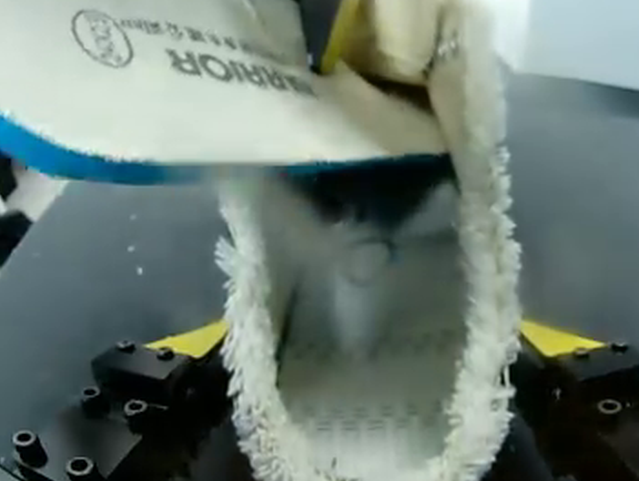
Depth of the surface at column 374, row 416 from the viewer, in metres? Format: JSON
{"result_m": 0.095}

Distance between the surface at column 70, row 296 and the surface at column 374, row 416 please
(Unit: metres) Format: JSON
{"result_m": 0.148}

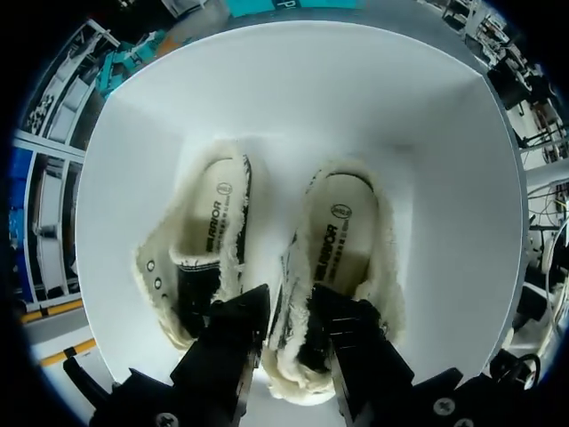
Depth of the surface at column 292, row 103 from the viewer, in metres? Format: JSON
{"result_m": 0.138}

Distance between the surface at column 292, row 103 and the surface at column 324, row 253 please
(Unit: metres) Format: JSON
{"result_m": 0.134}

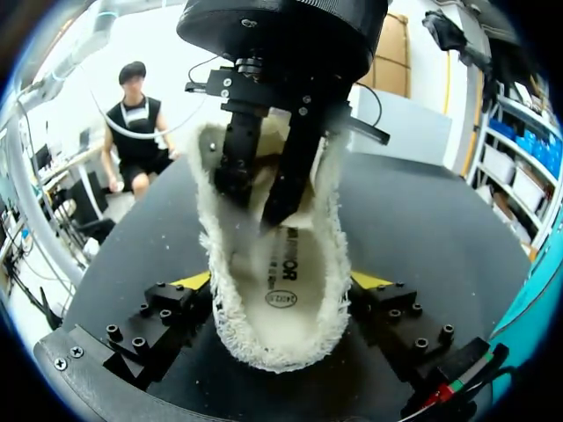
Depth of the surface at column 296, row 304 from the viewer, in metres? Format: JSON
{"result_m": 0.093}

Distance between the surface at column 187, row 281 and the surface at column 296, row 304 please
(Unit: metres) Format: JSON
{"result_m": 0.061}

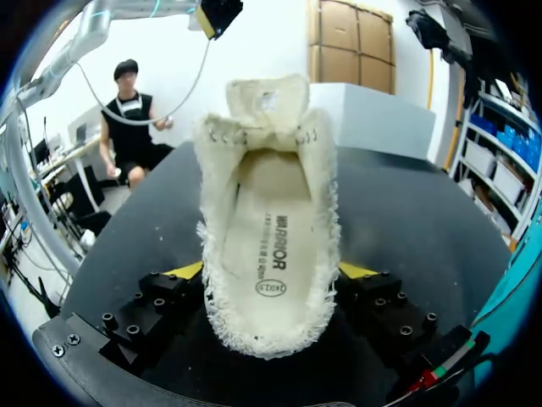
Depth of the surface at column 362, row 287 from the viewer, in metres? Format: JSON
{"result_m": 0.067}

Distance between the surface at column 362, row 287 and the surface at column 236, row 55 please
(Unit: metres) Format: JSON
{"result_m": 1.633}

